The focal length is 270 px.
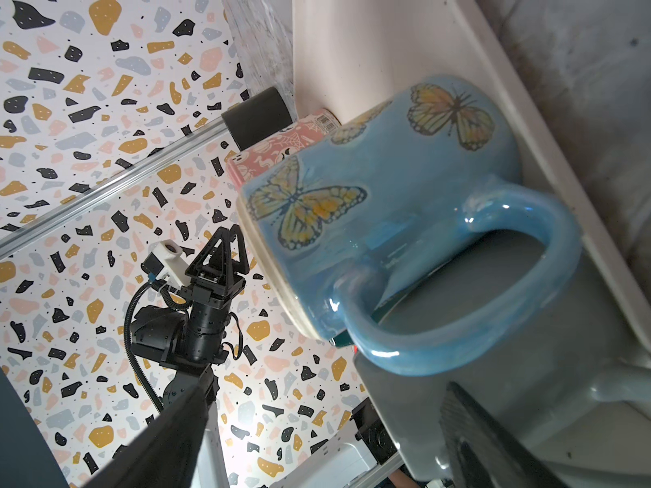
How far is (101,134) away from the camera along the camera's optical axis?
2.020ft

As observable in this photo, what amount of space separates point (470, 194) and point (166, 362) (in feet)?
1.548

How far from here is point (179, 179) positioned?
2.626 ft

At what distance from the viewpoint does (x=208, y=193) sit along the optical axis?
809 mm

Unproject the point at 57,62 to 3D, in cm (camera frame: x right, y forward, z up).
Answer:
(-44.8, 44.9, 28.4)

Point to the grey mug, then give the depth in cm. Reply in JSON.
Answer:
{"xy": [530, 380], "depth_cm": 9.8}

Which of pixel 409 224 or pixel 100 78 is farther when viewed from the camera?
pixel 100 78

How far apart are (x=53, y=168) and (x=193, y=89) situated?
0.362 m

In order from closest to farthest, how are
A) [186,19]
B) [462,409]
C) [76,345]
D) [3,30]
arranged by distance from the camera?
[462,409]
[3,30]
[186,19]
[76,345]

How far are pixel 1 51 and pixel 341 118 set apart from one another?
53.5 centimetres

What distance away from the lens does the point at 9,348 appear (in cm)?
74.3

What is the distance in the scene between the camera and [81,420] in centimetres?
75.6

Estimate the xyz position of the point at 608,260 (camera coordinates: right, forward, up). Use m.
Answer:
(0.096, 0.094, -0.005)

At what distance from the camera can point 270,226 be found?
0.098m

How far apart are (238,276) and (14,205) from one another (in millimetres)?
651

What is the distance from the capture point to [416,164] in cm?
10.1

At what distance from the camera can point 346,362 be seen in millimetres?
813

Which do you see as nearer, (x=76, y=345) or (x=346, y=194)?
(x=346, y=194)
